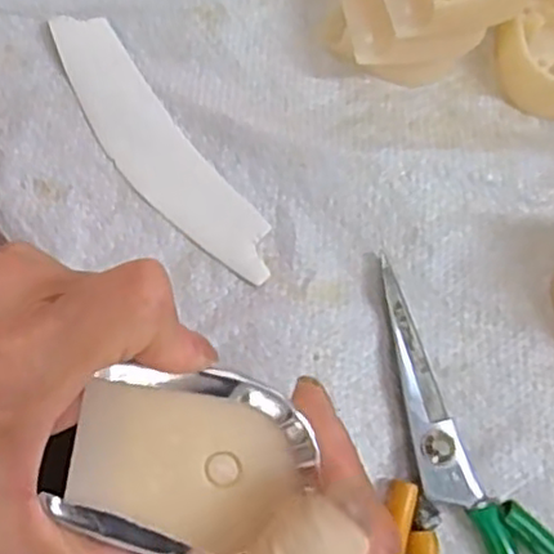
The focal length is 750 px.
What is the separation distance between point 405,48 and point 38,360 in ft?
0.75

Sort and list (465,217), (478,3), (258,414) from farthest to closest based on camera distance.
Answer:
(465,217), (478,3), (258,414)

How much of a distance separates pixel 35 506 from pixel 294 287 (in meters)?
0.16

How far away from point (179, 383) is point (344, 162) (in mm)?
167

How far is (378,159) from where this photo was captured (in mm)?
341

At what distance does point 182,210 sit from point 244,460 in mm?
142

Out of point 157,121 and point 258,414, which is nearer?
point 258,414

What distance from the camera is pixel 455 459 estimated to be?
309 millimetres

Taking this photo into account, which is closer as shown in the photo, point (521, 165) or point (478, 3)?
point (478, 3)

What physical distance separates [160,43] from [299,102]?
0.07 m

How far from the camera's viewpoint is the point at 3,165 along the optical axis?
31.7cm

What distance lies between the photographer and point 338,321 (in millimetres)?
321

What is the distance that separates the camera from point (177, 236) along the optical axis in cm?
32.1

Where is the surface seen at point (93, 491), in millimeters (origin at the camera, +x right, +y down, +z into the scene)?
(-50, 57, 204)

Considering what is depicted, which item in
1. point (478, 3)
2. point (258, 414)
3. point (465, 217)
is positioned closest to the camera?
point (258, 414)

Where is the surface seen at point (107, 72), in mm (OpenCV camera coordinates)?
(-79, -95, 334)

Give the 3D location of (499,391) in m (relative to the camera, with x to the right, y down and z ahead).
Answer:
(0.085, 0.043, 0.327)

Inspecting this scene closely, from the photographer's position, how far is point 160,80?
1.112 feet

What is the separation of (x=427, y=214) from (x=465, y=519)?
0.12m

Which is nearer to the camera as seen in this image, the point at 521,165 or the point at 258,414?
the point at 258,414

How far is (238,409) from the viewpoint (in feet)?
0.67

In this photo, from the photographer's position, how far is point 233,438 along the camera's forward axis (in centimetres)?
20.7

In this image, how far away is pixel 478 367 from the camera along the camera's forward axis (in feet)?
1.08
